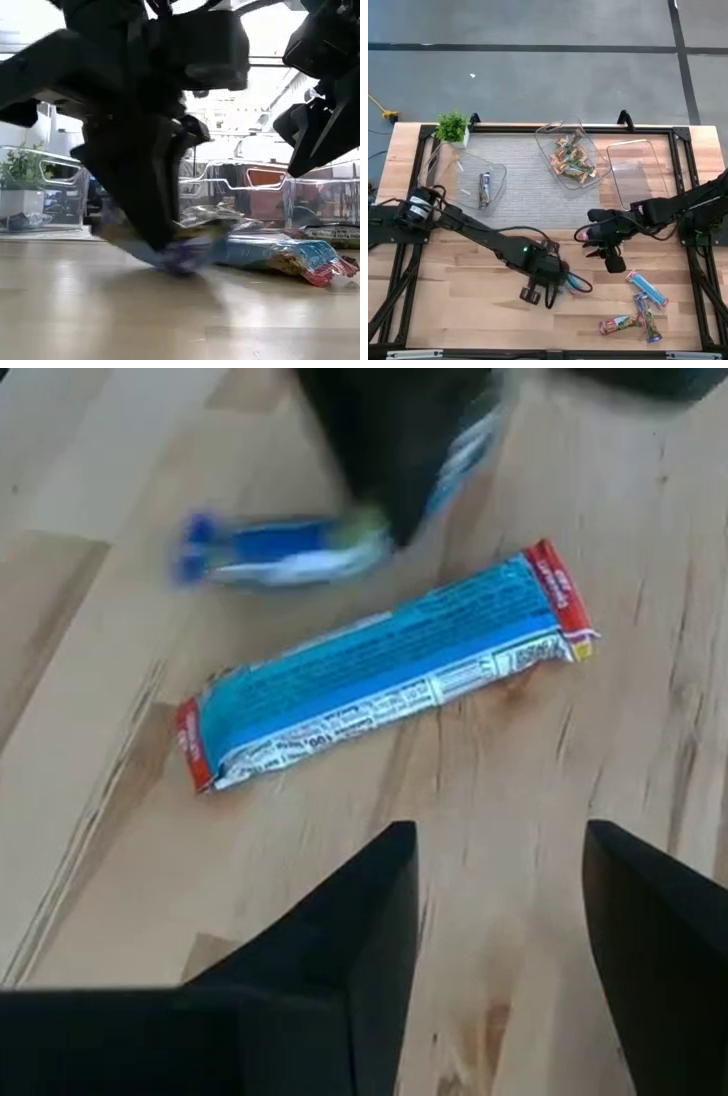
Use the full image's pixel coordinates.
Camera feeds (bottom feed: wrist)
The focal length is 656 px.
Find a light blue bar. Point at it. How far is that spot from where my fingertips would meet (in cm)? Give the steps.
Where the fingertips would meet: at (497, 847), depth ≈ 10.9 cm
Light blue bar: at (384, 668), depth ≈ 18.6 cm
Forward = object depth - fingertip depth = 18.6 - 10.9 = 7.7 cm
Right of the fingertips ≈ -2.4 cm
Down from the fingertips ≈ -3.8 cm
Distance = √(forward² + right² + down²) = √(7.7² + (-2.4)² + (-3.8)²) = 8.9 cm
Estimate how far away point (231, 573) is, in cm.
21.6
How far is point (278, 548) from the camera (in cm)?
21.4
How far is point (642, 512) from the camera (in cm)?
22.0
